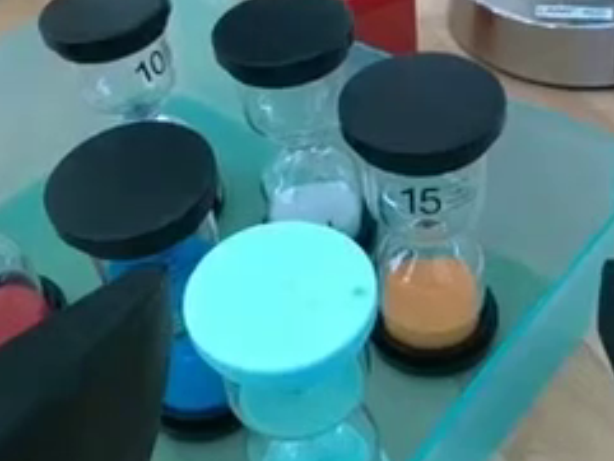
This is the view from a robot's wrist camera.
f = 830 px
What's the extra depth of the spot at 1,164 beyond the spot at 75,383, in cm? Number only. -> 29.0
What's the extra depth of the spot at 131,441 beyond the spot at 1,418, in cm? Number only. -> 2.5
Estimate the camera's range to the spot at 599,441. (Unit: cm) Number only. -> 26.1
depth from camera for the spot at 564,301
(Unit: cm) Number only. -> 23.2
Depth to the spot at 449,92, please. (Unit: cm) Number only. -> 22.8
